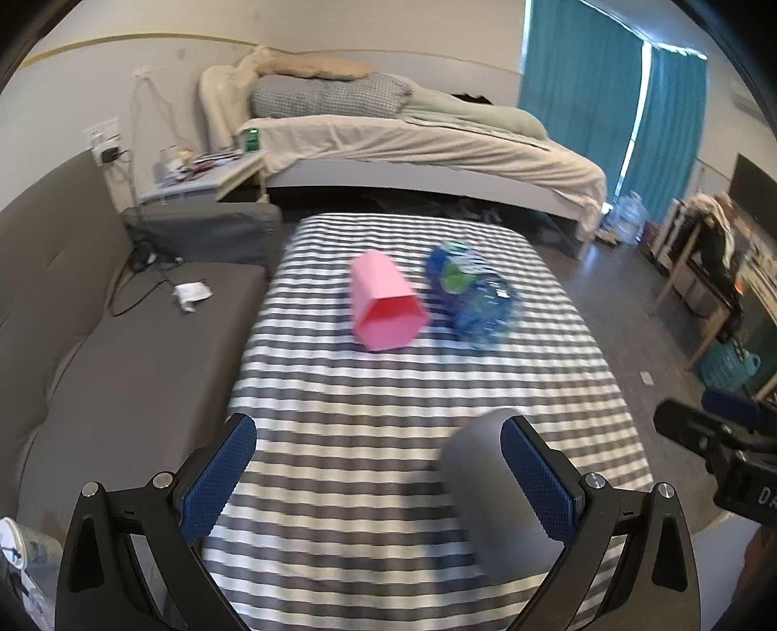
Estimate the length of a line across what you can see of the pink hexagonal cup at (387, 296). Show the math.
Actual size ≈ 6.1 cm
Edges: (351, 321), (408, 283)
Size in pixels = √((408 - 351)² + (321 - 283)²) = 69 px
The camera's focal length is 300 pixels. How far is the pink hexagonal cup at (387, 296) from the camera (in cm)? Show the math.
Distance from the camera = focal length · actual size / size in pixels = 300 · 6.1 / 69 = 26.5 cm
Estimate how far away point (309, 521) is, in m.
0.171
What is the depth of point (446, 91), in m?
2.020
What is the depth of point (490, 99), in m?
2.023
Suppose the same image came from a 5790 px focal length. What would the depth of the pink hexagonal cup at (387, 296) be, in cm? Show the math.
Distance from the camera = focal length · actual size / size in pixels = 5790 · 6.1 / 69 = 511.9 cm
